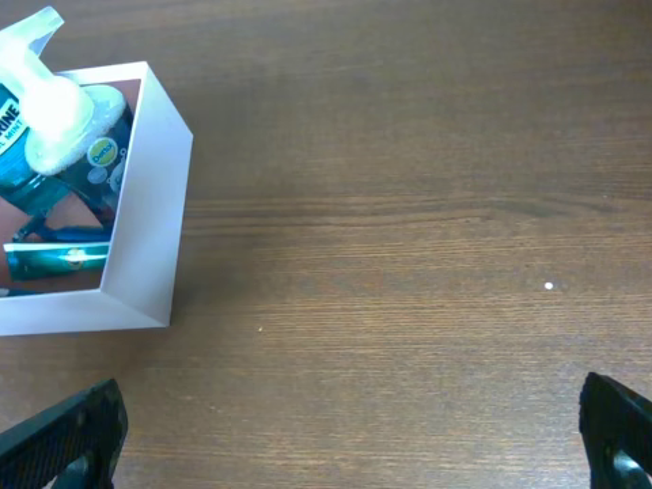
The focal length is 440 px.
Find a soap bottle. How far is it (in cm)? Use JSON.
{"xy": [75, 116], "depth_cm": 29.8}
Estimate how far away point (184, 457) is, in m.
0.31
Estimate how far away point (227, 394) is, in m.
0.32
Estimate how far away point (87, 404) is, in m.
0.08
